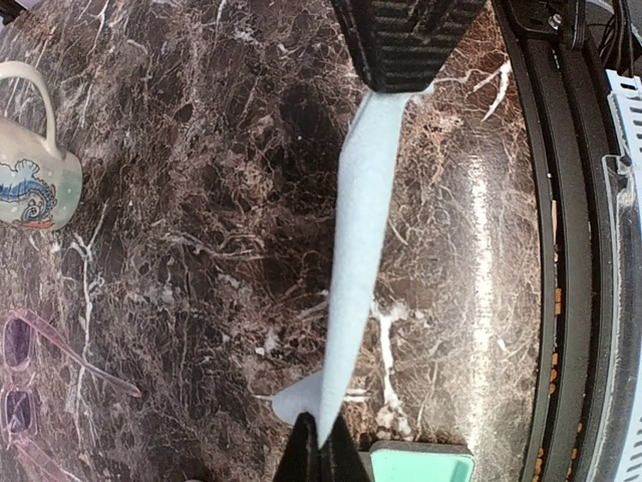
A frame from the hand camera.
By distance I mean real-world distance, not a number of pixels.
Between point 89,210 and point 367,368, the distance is 0.247m.
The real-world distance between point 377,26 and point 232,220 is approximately 0.174m.
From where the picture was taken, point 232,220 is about 0.219m away.
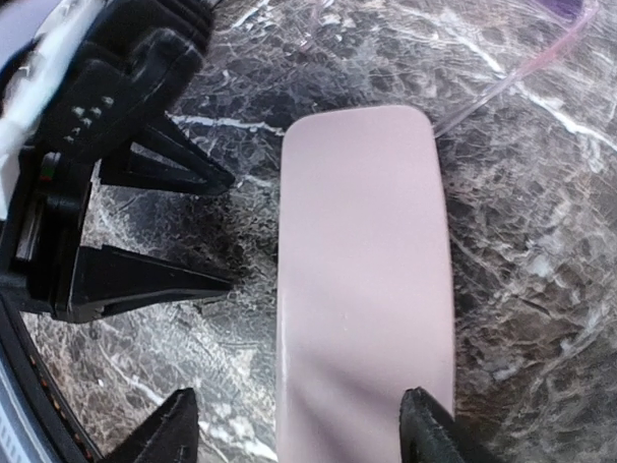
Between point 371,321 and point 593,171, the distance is 0.144m.
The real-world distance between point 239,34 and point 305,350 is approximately 0.228m.
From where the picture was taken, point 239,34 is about 0.233m away.
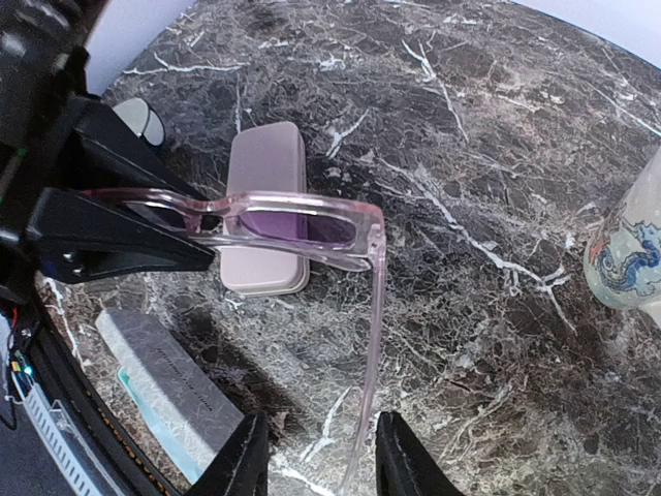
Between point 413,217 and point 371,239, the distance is 0.171m.
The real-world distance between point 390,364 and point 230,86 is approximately 0.376m.
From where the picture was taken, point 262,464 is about 0.087m away.
